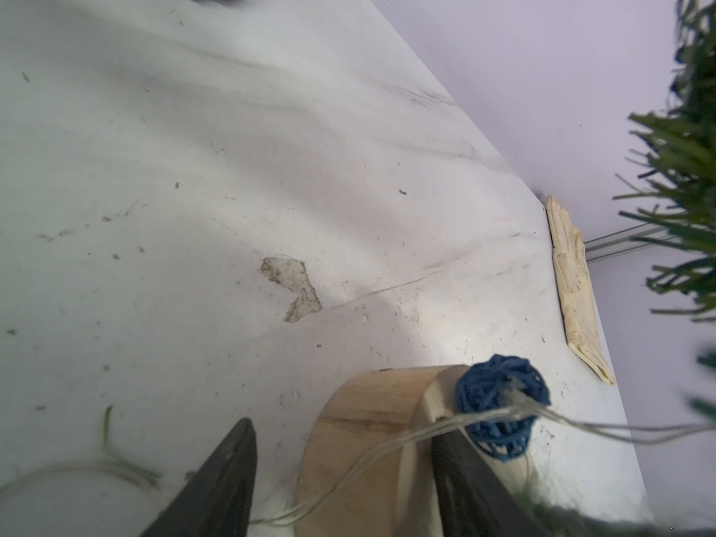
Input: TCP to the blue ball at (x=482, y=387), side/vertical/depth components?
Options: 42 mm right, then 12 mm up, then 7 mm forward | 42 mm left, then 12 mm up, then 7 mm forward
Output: 42 mm right, then 12 mm up, then 7 mm forward
